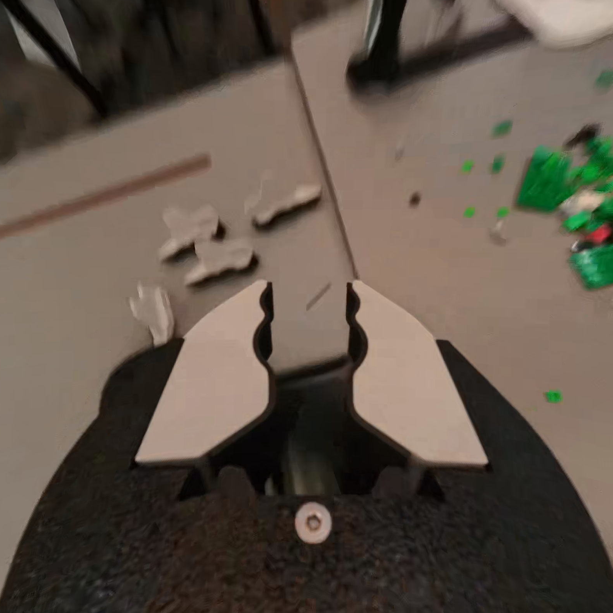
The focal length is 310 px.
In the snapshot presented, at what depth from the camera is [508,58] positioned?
0.364m

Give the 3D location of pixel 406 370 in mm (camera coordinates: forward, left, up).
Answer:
(83, -27, -17)

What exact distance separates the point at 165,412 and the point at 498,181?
1.179 ft

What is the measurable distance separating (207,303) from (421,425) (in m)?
0.333

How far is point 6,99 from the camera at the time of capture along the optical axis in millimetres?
2183

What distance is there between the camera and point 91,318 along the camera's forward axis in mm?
400

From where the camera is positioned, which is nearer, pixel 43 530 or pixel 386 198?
pixel 43 530

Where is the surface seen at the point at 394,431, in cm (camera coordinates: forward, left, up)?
(6.8, -1.9, -2.7)

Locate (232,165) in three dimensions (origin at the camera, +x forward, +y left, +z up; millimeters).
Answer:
(443, 106, 200)

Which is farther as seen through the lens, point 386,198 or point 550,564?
point 386,198

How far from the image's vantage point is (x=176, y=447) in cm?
6.4

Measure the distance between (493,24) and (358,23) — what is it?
0.180m

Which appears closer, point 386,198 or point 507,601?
point 507,601

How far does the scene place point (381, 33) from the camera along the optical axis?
343mm

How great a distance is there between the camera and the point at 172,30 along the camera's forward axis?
1.984 meters

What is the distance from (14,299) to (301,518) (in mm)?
571

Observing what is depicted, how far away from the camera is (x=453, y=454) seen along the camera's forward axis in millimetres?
63

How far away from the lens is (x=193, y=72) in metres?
1.770

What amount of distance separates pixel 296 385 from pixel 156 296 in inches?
7.94

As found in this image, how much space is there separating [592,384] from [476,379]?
0.760 ft

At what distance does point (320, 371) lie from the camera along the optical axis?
0.977ft
